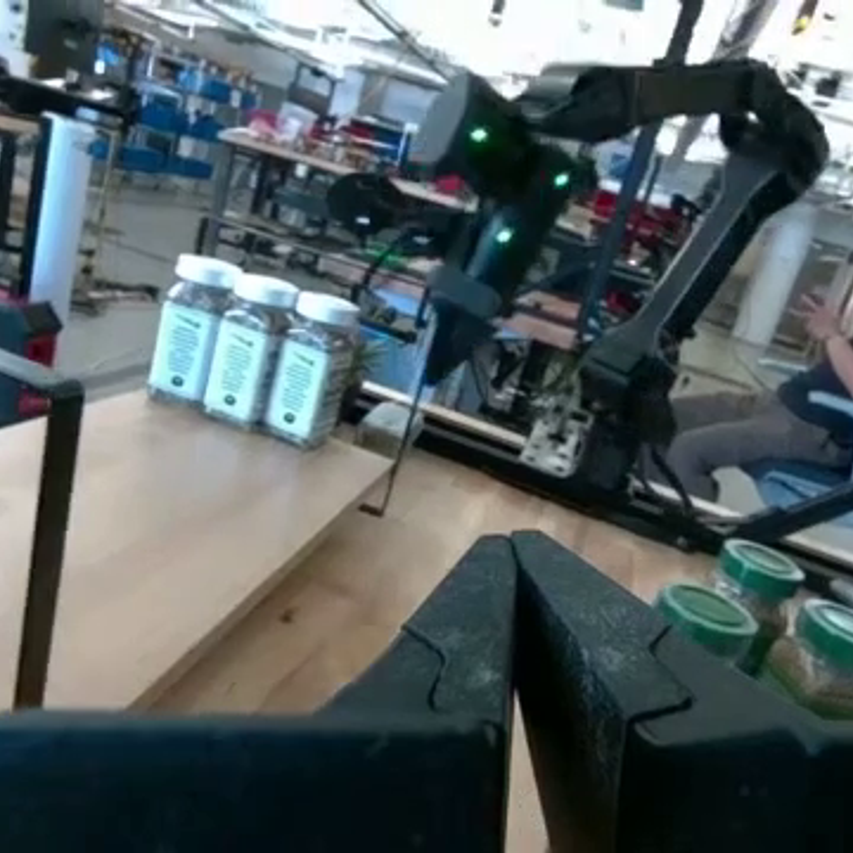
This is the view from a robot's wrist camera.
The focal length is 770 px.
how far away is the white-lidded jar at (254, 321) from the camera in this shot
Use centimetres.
Approx. 54.6 cm

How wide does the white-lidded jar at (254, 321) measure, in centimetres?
Approx. 4.4 cm

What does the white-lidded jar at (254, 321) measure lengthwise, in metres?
Approx. 0.107 m

